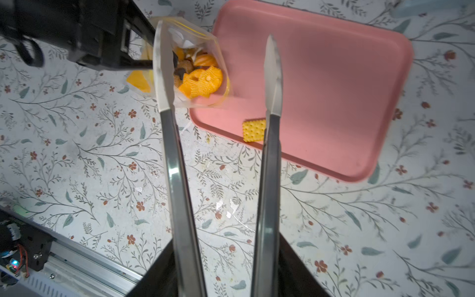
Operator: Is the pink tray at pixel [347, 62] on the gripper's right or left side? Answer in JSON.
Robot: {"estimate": "right"}
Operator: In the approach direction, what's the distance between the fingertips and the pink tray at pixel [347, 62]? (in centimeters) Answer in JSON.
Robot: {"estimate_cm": 22.8}
